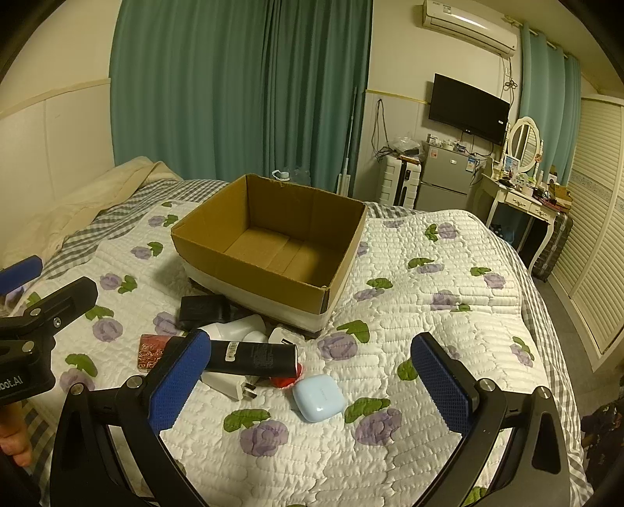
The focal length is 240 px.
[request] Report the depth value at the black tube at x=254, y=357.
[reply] Roughly 22.2 cm.
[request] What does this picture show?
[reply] It shows a bedroom seen from a robot or hand-held gripper, with a box and a group of small items on a bed.
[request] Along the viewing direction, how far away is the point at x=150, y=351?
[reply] 22.6 cm.
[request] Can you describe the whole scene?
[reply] A bed with a white quilt patterned with purple flowers and green leaves holds a brown box and a cluster of small objects, with gripper jaws with blue pads in the foreground. Behind it are green curtains, a wall-mounted TV, an air conditioner, a small fridge and a white dressing table with an oval mirror. White louvred doors stand along the right side.
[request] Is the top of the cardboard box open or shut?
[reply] The top of the cardboard box is open.
